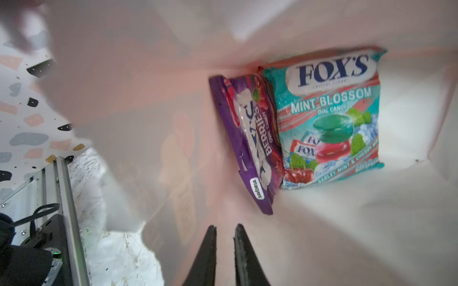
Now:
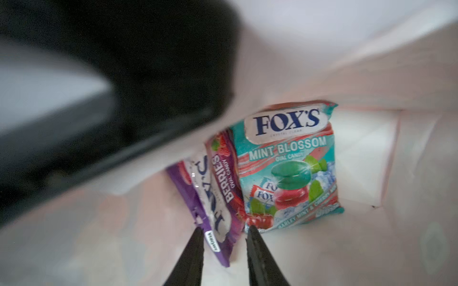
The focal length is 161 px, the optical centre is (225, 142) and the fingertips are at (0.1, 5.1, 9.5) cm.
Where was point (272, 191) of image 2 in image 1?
[313, 145]
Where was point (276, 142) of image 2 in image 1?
[318, 93]
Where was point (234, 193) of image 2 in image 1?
[272, 148]
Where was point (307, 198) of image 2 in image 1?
[349, 152]
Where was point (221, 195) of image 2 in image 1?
[262, 147]
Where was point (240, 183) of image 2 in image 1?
[279, 138]
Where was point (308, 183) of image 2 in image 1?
[350, 137]
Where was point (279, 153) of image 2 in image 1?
[321, 106]
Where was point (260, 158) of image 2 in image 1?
[302, 111]
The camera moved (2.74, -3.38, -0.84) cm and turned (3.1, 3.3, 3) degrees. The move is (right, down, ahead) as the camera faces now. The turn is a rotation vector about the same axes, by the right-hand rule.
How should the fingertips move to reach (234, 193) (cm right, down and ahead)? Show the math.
In image 1: (272, 148)
Lens distortion: small, but non-square pixels can throw off triangulation
Depth ≈ 16.1 cm
Right of the camera ≈ 0.9 cm
Down from the camera ≈ 4.8 cm
From the fingertips = (right, down, depth) - fingertips = (0.9, 4.8, 16.1) - (0.1, 5.1, 9.5) = (0.8, -0.3, 6.6) cm
Would closing now pinch that exact spot? no
